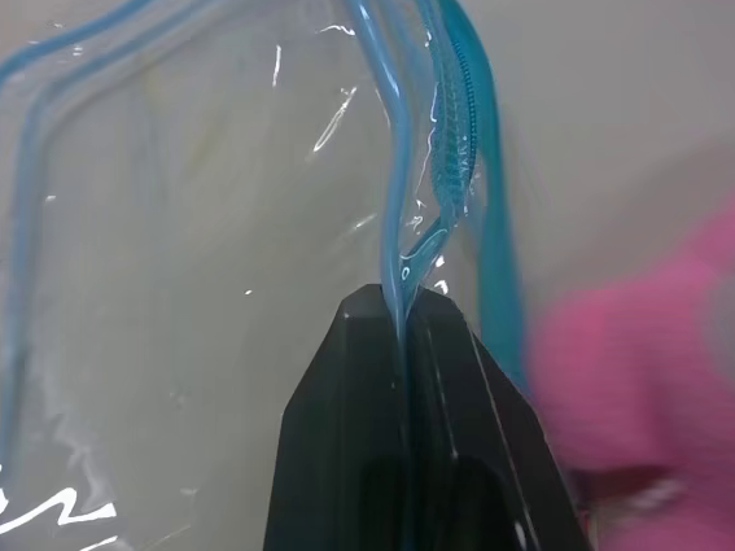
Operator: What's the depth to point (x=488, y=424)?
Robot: About 6.2 centimeters
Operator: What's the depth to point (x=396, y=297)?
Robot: About 8.3 centimeters
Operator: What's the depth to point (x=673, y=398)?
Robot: About 8.4 centimeters
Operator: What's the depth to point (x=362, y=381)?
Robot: About 6.5 centimeters
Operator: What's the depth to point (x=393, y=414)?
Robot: About 6.2 centimeters
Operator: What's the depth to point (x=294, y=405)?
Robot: About 6.7 centimeters
